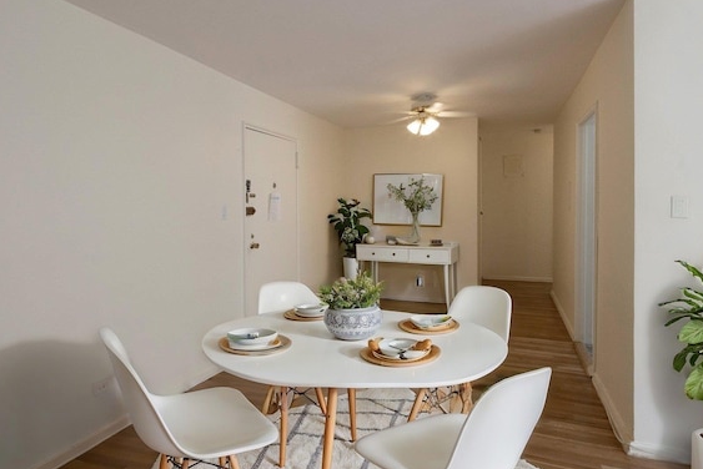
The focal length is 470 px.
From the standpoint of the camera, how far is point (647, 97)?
2.27 meters

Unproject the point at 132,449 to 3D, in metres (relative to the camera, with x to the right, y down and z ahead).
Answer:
(-1.14, 1.12, 2.39)

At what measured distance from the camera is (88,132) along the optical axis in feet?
7.95

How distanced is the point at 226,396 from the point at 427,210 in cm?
431

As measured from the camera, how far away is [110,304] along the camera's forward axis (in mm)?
2561

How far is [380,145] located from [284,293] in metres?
3.60

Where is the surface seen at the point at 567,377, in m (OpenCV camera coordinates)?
(1.53, 1.01, 3.37)

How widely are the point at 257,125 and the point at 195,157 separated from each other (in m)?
0.91

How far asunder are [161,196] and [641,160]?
2.67 meters

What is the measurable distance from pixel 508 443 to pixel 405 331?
0.75m

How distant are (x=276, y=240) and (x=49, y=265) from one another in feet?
7.44

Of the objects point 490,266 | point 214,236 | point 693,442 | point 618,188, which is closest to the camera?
point 693,442

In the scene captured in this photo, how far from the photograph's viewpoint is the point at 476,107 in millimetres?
4911

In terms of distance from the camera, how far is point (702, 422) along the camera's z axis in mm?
2241

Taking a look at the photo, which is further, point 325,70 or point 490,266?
point 490,266

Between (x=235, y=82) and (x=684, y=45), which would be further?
(x=235, y=82)

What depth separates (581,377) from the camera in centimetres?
337

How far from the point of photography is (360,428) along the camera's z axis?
2.56 meters

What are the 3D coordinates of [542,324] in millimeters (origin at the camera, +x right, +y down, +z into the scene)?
(1929, 918, 4806)

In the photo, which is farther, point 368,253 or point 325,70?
point 368,253

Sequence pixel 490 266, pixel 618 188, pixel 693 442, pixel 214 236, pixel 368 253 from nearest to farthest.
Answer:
1. pixel 693 442
2. pixel 618 188
3. pixel 214 236
4. pixel 368 253
5. pixel 490 266

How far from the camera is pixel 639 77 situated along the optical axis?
2.28 meters

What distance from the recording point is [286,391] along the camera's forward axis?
2225 millimetres
